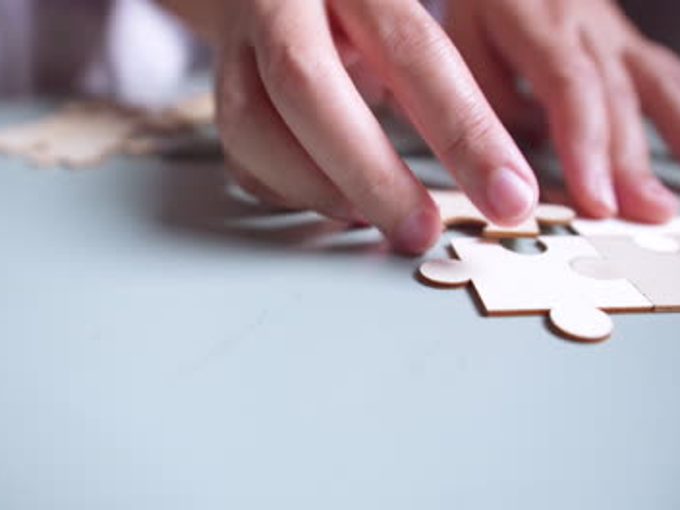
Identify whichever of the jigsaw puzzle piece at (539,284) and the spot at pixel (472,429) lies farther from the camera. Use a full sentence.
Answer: Between the jigsaw puzzle piece at (539,284) and the spot at pixel (472,429), the object deeper in the scene is the jigsaw puzzle piece at (539,284).
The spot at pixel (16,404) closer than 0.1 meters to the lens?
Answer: no
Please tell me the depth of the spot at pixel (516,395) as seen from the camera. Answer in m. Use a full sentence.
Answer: In camera coordinates, the spot at pixel (516,395) has a depth of 0.16 meters.
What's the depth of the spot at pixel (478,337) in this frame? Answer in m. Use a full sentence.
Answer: The distance between the lens and the spot at pixel (478,337) is 0.17 meters.
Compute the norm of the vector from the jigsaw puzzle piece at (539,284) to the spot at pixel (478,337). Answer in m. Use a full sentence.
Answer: The Euclidean distance from the jigsaw puzzle piece at (539,284) to the spot at pixel (478,337) measures 0.02 meters.
